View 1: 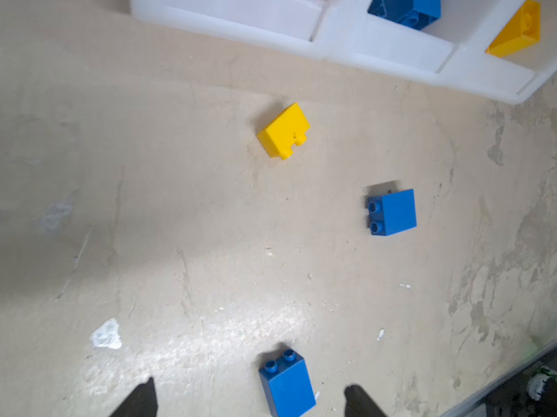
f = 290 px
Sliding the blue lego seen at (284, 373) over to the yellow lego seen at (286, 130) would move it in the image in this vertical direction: up.
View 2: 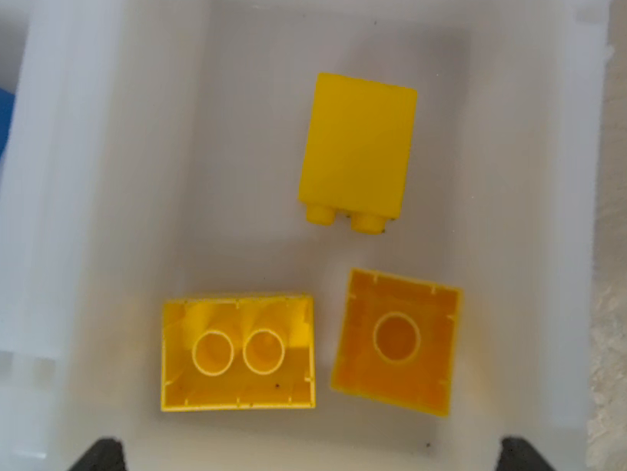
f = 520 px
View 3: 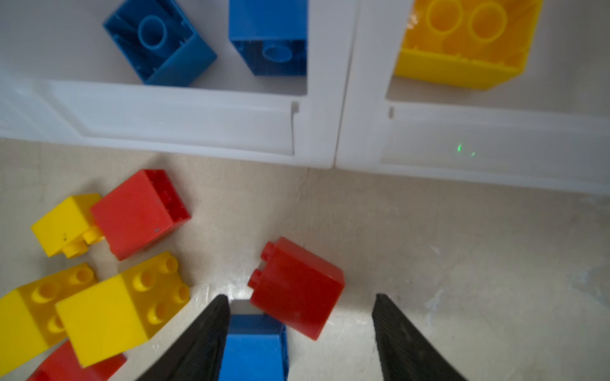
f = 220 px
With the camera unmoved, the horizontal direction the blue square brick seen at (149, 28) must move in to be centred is right.
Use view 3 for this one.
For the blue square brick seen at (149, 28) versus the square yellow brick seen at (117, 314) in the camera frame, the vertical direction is up.
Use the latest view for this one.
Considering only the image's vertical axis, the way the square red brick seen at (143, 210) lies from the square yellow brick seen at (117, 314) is up.
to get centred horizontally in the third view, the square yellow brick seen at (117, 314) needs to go right.
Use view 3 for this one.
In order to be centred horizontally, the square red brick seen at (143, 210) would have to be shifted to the right.
